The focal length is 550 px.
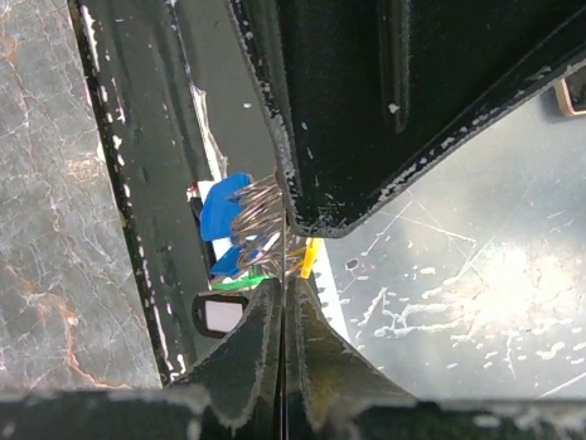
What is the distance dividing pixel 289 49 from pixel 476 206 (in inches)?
15.01

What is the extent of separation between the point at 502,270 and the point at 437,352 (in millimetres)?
89

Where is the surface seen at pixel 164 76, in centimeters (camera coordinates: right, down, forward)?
(-8.8, -9.9, 37.4)

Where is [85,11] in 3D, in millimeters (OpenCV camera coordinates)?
(-139, -139, 362)

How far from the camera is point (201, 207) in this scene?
1.204 ft

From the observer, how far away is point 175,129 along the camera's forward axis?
37.2 cm

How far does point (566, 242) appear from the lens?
18.35 inches

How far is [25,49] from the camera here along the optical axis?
34.7 centimetres

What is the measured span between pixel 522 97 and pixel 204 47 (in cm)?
32.7

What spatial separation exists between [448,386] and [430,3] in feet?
1.247

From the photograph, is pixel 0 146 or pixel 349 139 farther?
pixel 0 146

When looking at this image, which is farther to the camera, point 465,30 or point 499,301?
point 499,301

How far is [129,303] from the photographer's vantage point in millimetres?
350

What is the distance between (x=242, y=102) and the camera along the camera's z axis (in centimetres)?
38.8

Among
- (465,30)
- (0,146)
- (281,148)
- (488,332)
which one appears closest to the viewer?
(465,30)

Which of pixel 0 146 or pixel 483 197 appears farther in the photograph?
pixel 483 197

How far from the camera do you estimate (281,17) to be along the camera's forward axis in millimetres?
87

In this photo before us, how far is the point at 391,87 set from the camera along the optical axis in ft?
0.303

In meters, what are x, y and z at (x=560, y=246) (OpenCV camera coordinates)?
(0.228, 0.023, 0.463)

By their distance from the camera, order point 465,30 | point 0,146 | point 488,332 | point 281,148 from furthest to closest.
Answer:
point 488,332, point 0,146, point 281,148, point 465,30

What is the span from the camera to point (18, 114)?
34.1 centimetres

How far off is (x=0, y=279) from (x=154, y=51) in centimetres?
17.8

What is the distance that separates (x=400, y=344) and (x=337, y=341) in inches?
12.67
